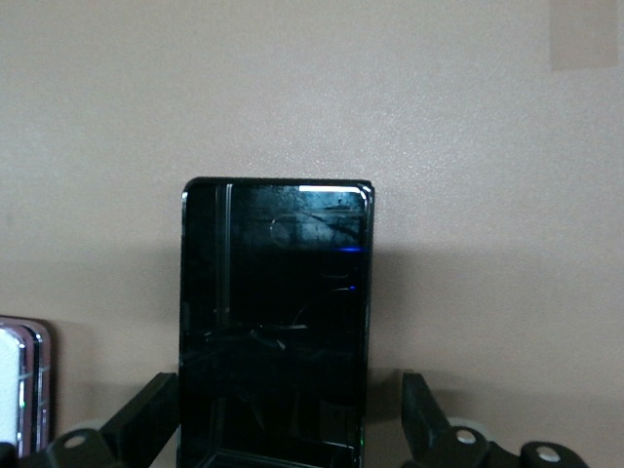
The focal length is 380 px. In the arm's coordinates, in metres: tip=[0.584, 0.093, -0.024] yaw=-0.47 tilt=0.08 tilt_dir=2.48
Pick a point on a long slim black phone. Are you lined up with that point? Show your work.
Long slim black phone: at (276, 249)
Spot straight below the gripper: (291, 381)
Offset right in the picture ≈ 0.001 m
Offset up in the picture ≈ 0.061 m
Picture right, in the arm's axes = (cos(yaw), sin(yaw)) = (cos(-0.47), sin(-0.47)) = (0.892, -0.453)
Picture up, in the arm's axes = (-sin(yaw), cos(yaw)) = (0.453, 0.892)
Move = offset right * picture right + offset up * picture up = 0.001 * (0.892, -0.453) + 0.061 * (0.453, 0.892) = (0.029, 0.054) m
Goal = tip + move = (0.584, 0.093) + (0.029, 0.054) = (0.613, 0.147) m
Distance to move = sqrt(0.029^2 + 0.054^2) = 0.061 m
Lined up (within 0.02 m)? 0.061 >= 0.02, so no
